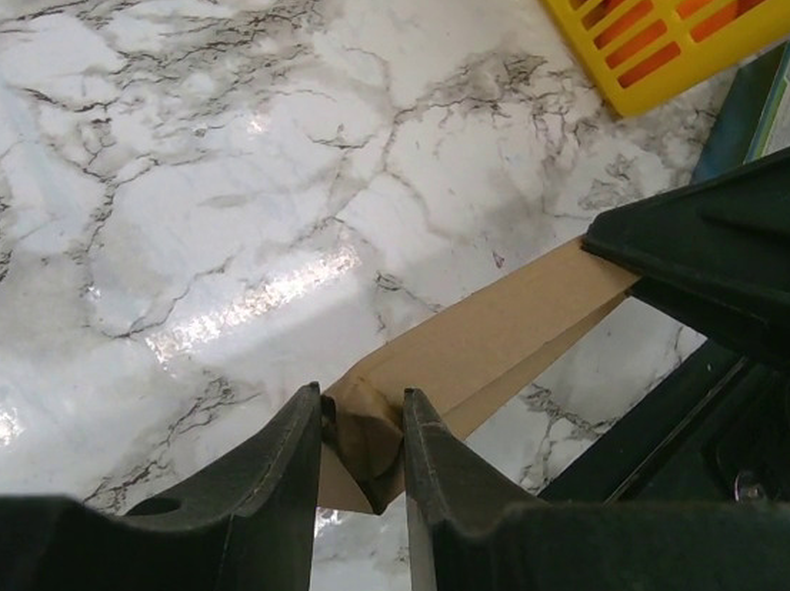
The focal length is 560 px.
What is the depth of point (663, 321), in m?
0.342
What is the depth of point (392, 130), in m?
0.280
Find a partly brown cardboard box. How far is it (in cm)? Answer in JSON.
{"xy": [473, 356], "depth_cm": 16.3}
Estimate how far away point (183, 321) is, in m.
0.211
